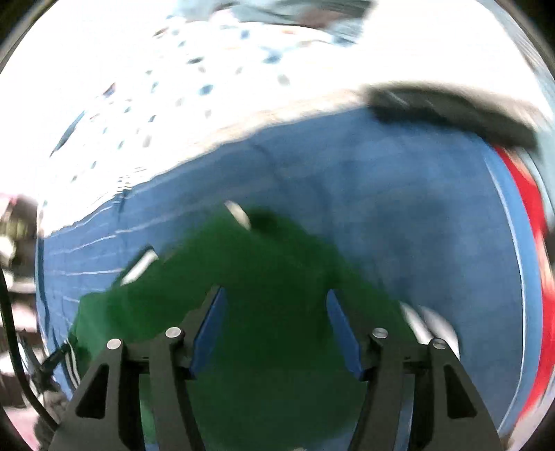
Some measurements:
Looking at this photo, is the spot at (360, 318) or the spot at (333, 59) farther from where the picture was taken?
The spot at (333, 59)
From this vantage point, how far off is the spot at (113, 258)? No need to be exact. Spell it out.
Thirty-three centimetres
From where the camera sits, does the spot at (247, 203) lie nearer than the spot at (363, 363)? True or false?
False
